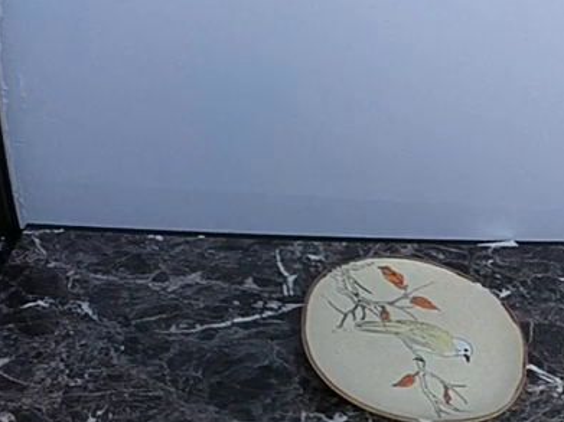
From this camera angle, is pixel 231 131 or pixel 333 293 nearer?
pixel 333 293

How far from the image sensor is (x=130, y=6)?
41.8 centimetres

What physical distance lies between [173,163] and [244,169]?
74 millimetres

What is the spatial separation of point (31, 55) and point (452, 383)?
19.24 inches

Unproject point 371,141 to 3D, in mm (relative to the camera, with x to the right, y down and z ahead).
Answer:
(93, -72, 507)

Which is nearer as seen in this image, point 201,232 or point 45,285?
point 45,285

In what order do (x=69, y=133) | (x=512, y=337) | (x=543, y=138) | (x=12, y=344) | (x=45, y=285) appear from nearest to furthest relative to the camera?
(x=12, y=344) → (x=512, y=337) → (x=45, y=285) → (x=69, y=133) → (x=543, y=138)

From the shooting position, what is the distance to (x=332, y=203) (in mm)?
542

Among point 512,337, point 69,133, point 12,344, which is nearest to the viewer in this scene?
point 12,344

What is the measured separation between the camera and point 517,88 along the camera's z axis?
484mm

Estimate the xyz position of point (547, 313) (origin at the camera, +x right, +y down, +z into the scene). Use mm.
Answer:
(276, 109, 460)

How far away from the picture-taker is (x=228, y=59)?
17.81 inches

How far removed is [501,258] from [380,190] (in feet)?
0.553

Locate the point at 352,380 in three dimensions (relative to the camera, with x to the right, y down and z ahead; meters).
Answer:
(0.052, 0.130, 0.361)

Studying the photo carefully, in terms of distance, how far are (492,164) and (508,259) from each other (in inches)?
4.51

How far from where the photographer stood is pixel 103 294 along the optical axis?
43.4cm

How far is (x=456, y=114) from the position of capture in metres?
0.497

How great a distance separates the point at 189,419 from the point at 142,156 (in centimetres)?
27.4

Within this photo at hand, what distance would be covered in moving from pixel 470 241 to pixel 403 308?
202mm

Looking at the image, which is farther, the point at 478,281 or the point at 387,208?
the point at 387,208

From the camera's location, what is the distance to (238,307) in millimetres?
440

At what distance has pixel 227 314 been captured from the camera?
0.430 m

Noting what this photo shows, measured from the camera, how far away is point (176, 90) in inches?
18.26
